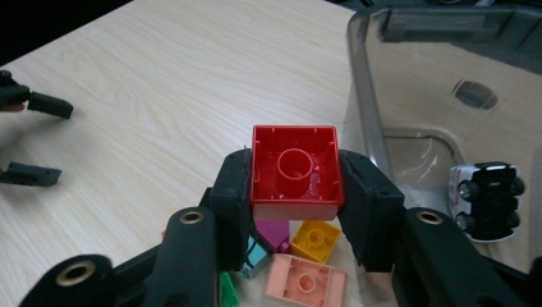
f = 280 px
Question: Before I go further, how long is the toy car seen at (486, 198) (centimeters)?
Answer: 6.6cm

